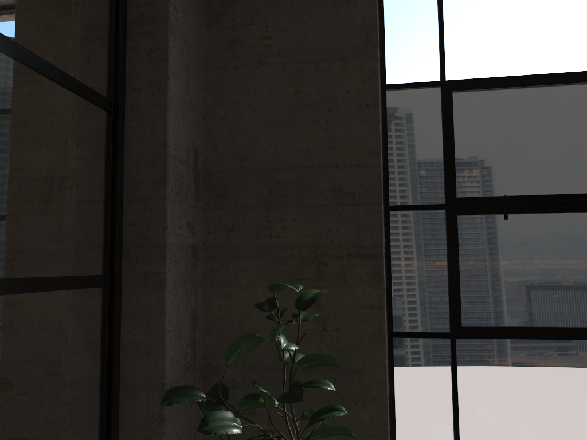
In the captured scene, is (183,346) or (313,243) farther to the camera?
(313,243)

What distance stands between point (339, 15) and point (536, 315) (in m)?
1.77

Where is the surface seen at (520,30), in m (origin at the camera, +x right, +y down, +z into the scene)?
(1.13, -0.94, 2.53)

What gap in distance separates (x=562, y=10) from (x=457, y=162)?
2.98 feet

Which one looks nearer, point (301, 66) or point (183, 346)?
point (183, 346)

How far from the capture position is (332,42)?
261cm

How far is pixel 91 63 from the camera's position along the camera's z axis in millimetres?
2083

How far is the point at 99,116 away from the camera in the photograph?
2135 millimetres

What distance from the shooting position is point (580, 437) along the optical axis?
2.32 meters

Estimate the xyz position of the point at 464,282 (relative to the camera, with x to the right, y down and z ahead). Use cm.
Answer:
(83, 30, 247)

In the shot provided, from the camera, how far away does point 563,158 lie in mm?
2441

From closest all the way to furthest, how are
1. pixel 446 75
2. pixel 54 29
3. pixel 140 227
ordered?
1. pixel 54 29
2. pixel 140 227
3. pixel 446 75

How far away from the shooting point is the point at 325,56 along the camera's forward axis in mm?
2605

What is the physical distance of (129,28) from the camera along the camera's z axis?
2.32 m

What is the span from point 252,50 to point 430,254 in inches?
55.1

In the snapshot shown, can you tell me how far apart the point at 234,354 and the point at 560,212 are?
166 cm

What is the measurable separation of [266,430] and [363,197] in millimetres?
1239

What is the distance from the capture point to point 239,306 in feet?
8.43

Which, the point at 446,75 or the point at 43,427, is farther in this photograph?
the point at 446,75

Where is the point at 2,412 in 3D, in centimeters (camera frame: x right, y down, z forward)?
(-89, 58, 155)

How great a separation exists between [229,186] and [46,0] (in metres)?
1.16

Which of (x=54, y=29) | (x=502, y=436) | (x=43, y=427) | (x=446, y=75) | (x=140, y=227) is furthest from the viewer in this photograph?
(x=446, y=75)

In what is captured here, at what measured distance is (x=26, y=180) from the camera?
1.68 m
